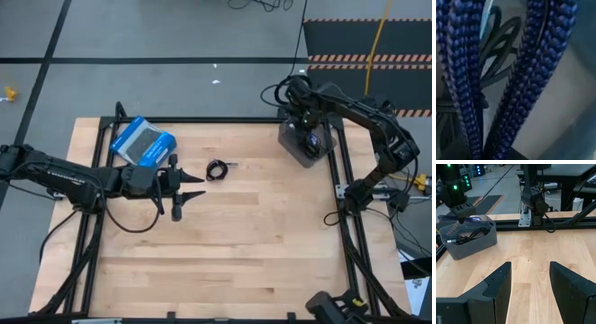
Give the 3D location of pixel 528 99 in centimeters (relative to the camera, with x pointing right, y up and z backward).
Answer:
(0.3, -0.5, -7.9)

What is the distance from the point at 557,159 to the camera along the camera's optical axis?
0.248 meters

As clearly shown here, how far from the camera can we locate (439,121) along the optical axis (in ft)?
0.626

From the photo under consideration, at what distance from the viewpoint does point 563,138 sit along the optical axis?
24.7 centimetres

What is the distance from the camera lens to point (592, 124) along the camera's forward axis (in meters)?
0.250

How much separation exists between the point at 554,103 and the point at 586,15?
0.070 meters

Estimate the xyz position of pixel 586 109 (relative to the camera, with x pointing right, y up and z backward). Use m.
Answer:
(0.055, -0.024, -0.248)

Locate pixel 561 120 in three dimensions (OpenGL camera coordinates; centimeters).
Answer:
(3.5, -3.4, -24.4)

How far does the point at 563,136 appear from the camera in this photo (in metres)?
0.247

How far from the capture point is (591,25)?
8.87 inches

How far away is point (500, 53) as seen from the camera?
19.3 cm

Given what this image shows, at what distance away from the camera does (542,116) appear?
23.8 centimetres

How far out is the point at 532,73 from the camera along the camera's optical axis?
0.254ft
